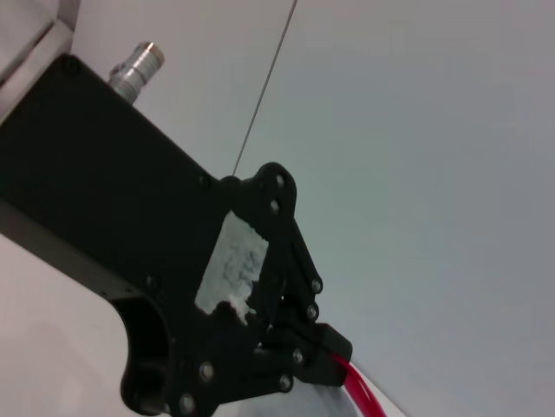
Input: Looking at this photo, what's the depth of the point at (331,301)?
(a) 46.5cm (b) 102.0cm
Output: (a) 46.5cm
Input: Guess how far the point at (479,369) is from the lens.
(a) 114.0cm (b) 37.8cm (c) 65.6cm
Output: (b) 37.8cm
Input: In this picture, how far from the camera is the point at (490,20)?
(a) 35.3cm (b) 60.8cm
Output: (a) 35.3cm
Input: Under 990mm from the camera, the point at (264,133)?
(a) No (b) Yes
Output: (b) Yes
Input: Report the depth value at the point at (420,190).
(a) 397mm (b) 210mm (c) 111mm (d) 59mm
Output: (a) 397mm
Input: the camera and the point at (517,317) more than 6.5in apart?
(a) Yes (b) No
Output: (a) Yes
